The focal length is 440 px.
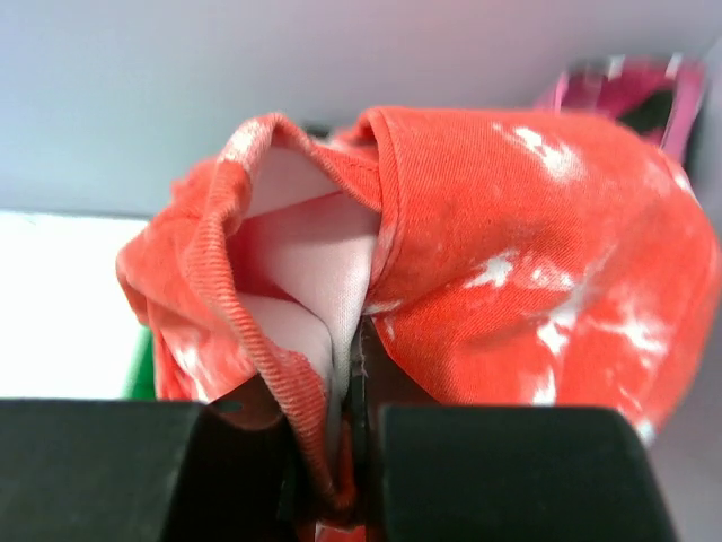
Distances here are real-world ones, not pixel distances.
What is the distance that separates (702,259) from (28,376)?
1.993 feet

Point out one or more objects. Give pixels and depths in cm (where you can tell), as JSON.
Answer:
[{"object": "green bin", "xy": [140, 367]}, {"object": "trousers", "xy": [530, 260], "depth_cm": 14.4}]

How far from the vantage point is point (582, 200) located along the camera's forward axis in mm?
144

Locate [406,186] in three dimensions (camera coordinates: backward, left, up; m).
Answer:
(-0.123, -0.013, 0.025)

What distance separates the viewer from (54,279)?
21.30 inches

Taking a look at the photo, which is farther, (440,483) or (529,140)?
(529,140)

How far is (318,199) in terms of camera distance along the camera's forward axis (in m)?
0.13

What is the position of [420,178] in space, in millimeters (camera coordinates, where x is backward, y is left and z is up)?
(-125, -17, 28)

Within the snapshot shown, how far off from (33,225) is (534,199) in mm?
659

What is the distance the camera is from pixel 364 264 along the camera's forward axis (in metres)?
0.12

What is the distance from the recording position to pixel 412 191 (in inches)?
4.85

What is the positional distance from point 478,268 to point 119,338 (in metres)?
0.49

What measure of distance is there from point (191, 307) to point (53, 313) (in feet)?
1.72

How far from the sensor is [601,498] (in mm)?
30

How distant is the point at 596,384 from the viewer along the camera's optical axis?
6.25 inches

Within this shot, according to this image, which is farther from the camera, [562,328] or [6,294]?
[6,294]

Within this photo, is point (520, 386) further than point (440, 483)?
Yes

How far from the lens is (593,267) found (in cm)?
14.8
